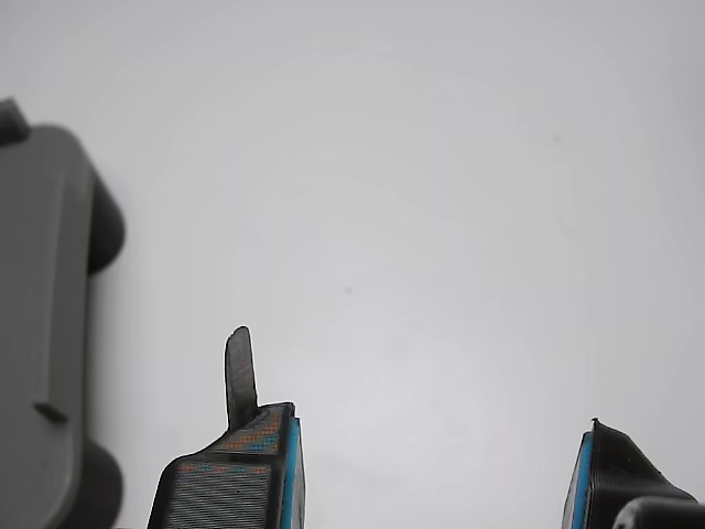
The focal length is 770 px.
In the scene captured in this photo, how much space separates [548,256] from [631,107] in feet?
0.320

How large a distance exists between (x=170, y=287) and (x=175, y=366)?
0.118ft

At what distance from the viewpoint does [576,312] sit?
0.983ft

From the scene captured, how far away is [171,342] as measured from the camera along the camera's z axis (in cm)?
30.3

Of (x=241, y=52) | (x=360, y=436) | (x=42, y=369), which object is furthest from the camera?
(x=241, y=52)

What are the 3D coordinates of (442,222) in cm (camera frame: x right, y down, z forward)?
(3.3, -2.5, 32.1)

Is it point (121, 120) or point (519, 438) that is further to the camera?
point (121, 120)

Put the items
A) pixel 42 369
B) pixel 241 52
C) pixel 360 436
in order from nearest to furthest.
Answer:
pixel 42 369
pixel 360 436
pixel 241 52

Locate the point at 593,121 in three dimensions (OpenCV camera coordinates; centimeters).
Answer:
(10.8, -7.6, 33.9)

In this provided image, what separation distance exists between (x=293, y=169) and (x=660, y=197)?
16.7 centimetres

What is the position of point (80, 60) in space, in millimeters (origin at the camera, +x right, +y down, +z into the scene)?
(-158, -124, 377)

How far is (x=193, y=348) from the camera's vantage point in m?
0.301

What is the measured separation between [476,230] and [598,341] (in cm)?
7.0

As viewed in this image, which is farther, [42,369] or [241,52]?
[241,52]

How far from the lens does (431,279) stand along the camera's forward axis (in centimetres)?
31.0

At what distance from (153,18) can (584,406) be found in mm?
302

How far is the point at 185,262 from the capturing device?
1.044 ft

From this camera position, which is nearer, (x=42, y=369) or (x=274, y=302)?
(x=42, y=369)

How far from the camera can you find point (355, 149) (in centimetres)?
33.8

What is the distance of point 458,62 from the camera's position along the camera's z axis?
0.357 m

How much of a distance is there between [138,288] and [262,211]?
64 mm

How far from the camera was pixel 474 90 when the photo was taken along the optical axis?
349 mm

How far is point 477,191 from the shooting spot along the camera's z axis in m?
0.326
